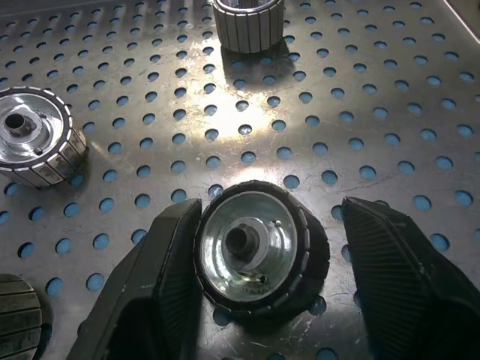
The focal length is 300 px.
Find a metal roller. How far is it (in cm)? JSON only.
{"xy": [249, 24], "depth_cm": 15.2}
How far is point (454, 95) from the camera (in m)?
0.14
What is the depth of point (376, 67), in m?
0.15
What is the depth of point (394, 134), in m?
0.13
